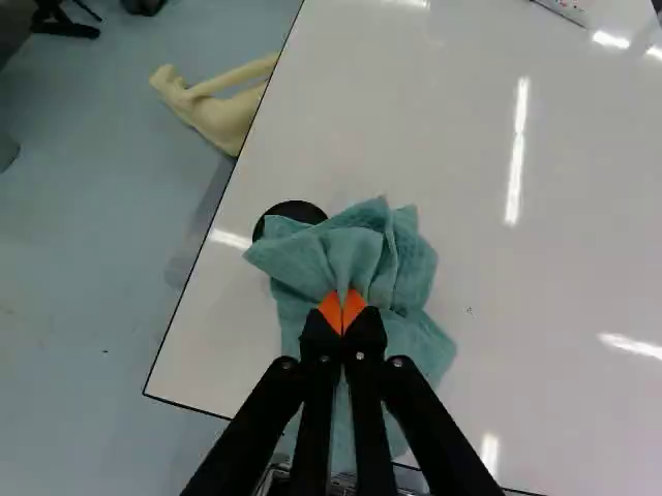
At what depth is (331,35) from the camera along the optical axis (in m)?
0.369

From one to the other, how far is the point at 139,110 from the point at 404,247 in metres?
1.777

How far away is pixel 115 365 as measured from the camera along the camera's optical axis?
940mm

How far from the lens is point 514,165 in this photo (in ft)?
0.991

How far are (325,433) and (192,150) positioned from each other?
4.812 feet

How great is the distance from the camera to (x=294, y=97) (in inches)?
13.20

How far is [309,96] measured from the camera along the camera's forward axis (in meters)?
0.336

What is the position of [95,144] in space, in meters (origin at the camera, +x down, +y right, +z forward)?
(-0.590, -1.274, 1.237)

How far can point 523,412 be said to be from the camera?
0.739 feet

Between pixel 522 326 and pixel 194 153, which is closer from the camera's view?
pixel 522 326

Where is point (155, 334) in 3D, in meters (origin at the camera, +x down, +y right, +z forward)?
(0.305, -0.740, 0.972)

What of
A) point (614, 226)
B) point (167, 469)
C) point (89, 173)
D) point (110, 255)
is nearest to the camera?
point (614, 226)

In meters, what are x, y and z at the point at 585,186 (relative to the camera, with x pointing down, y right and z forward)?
(-0.087, 0.296, 0.293)

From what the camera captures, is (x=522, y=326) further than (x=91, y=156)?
No

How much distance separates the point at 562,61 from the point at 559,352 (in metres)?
0.418

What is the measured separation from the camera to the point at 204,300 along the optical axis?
0.259 m

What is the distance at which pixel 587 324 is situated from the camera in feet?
0.811

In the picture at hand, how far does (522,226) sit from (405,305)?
198mm

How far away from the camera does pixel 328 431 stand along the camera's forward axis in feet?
0.310

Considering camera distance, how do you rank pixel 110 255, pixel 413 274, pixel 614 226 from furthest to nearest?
pixel 110 255
pixel 614 226
pixel 413 274

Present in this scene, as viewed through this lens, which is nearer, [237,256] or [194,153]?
[237,256]

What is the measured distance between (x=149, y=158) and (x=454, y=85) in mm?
1429

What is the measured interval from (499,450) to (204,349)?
0.290 metres
